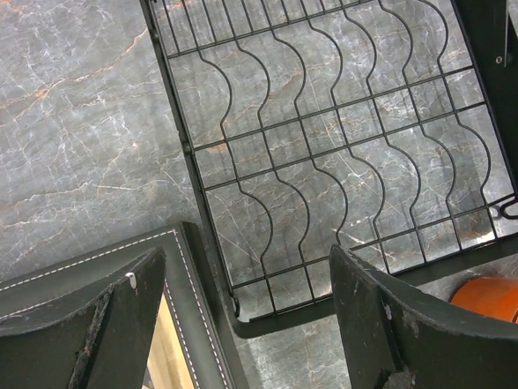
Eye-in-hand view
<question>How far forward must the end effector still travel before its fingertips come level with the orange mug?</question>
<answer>4.0 centimeters</answer>
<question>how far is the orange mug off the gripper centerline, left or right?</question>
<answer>20.1 centimeters to the right</answer>
